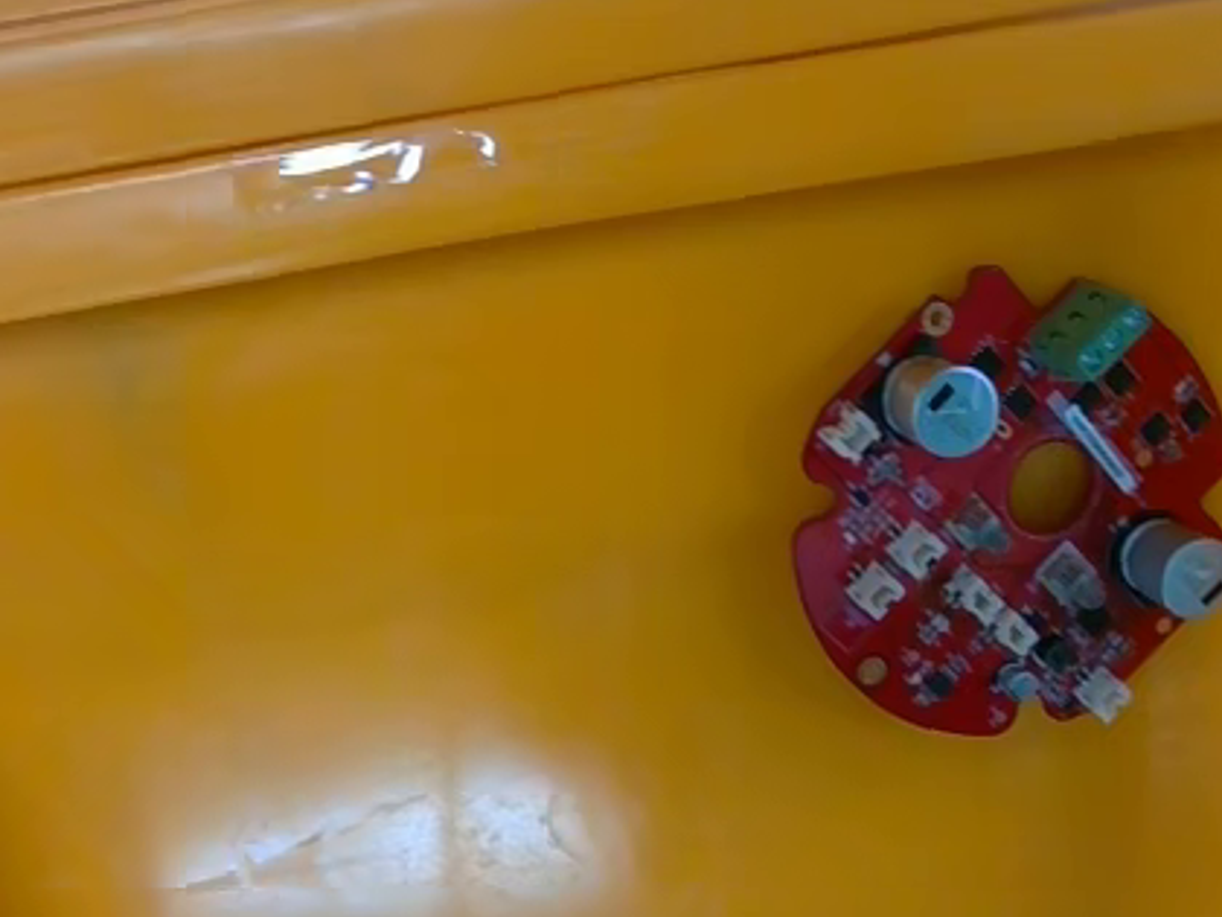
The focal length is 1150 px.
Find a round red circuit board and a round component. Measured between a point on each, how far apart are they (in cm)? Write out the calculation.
Round red circuit board: at (929, 589), depth ≈ 22.1 cm
Round component: at (1165, 563), depth ≈ 21.3 cm
Difference in the image plane ≈ 4.3 cm
Depth difference = 22.1 - 21.3 = 0.8 cm
Total distance = √(difference in the image plane² + depth difference²) = √(4.3² + 0.8²) = 4.4 cm
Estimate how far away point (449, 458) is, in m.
0.21
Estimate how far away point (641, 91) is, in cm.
13.3
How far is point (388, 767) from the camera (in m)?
0.24
